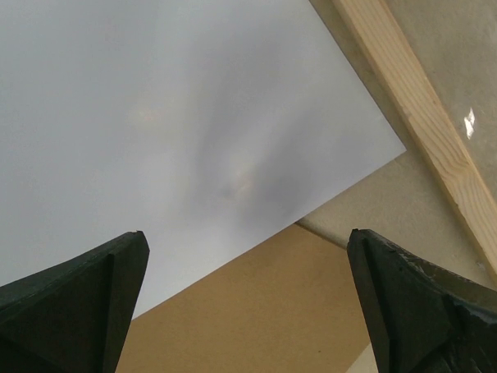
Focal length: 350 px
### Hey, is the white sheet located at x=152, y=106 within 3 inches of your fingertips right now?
No.

